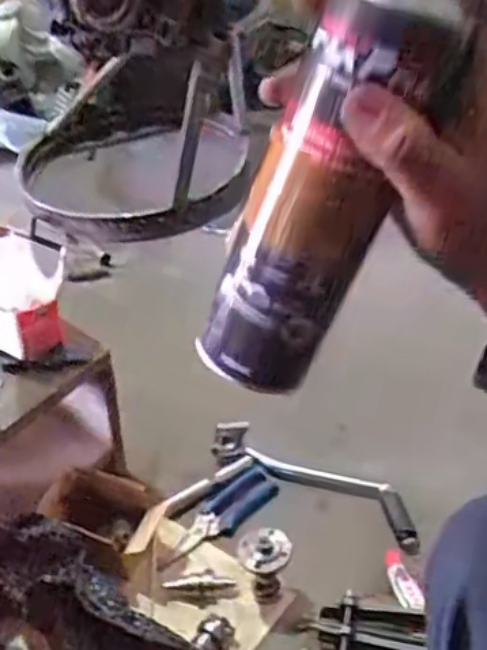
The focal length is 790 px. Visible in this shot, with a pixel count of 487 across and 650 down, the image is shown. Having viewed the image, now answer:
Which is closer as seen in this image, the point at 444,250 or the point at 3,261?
the point at 444,250

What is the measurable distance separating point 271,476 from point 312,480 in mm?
53

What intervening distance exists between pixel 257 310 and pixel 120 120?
1.433 metres

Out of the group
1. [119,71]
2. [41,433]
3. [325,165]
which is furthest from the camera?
[119,71]

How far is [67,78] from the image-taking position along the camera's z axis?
1.738 metres

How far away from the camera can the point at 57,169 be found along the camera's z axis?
5.493 feet

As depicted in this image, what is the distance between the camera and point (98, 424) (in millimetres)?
957

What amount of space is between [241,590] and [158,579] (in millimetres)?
96

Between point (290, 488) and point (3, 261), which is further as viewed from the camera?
point (290, 488)

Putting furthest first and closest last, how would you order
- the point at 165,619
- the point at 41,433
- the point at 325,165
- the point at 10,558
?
the point at 41,433 → the point at 165,619 → the point at 10,558 → the point at 325,165

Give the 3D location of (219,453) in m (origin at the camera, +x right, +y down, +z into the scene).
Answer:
(-0.031, 0.165, 0.999)

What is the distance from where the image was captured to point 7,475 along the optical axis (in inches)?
37.13

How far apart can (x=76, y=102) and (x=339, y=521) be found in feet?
3.654

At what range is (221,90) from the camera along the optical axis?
1505 millimetres

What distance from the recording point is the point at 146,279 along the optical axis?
4.594 ft

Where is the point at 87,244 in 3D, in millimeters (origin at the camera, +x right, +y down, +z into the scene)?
(-275, -142, 1399)

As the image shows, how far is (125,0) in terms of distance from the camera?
1.247m

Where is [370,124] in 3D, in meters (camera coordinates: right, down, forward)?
(0.052, -0.081, 0.330)

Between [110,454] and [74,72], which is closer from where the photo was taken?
[110,454]

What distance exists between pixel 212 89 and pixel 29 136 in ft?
1.389

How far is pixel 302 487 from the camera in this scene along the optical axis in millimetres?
1014

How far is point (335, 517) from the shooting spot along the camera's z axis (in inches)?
40.97

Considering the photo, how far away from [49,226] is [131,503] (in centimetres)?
64.7
